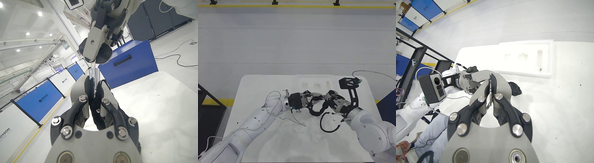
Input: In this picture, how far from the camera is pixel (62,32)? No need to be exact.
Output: 180 in
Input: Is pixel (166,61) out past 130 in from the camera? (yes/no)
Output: no
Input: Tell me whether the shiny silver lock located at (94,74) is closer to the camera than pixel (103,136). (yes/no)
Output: no
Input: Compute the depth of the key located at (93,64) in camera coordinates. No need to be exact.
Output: 5 in
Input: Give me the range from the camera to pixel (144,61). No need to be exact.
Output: 21 in
